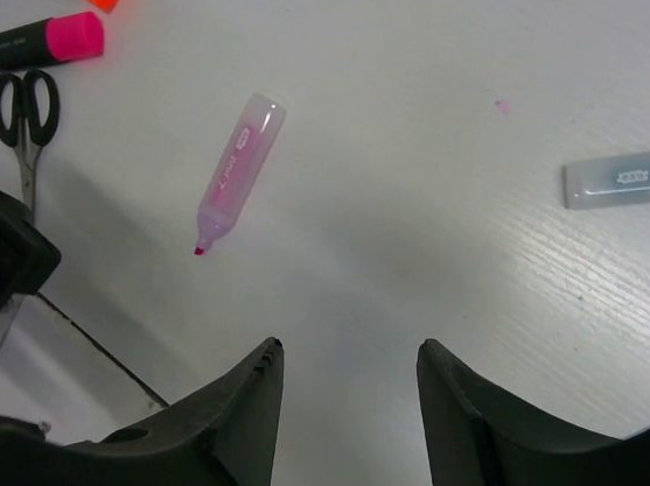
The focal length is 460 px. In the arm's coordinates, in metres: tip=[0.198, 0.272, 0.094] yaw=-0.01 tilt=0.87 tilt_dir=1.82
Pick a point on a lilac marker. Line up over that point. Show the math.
Lilac marker: at (263, 117)
Spot straight below the gripper: (410, 317)
Offset right in the image ≈ -0.084 m
Offset up in the image ≈ 0.116 m
Image right, in the arm's axes = (cos(yaw), sin(yaw)) = (cos(-0.01), sin(-0.01)) = (1.000, -0.010)
Image up, in the arm's axes = (-sin(yaw), cos(yaw)) = (0.010, 1.000)
Move = offset right × image right + offset up × image up = -0.084 × (1.000, -0.010) + 0.116 × (0.010, 1.000) = (-0.083, 0.117) m
New position = tip + move = (0.198, 0.272) + (-0.083, 0.117) = (0.115, 0.389) m
Distance to move = √((-0.083)² + 0.117²) = 0.143 m
Lined up to begin with (within 0.02 m)? 0.143 ≥ 0.02, so no
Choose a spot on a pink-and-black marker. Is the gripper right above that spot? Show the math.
Pink-and-black marker: at (50, 41)
Spot straight below the gripper: (410, 317)
Offset right in the image ≈ -0.232 m
Offset up in the image ≈ 0.179 m
Image right, in the arm's axes = (cos(yaw), sin(yaw)) = (cos(-0.01), sin(-0.01)) = (1.000, -0.010)
Image up, in the arm's axes = (-sin(yaw), cos(yaw)) = (0.010, 1.000)
Move = offset right × image right + offset up × image up = -0.232 × (1.000, -0.010) + 0.179 × (0.010, 1.000) = (-0.230, 0.181) m
New position = tip + move = (0.198, 0.272) + (-0.230, 0.181) = (-0.032, 0.453) m
Distance to move = √((-0.230)² + 0.181²) = 0.293 m
Lined up (within 0.02 m)? 0.293 ≥ 0.02, so no
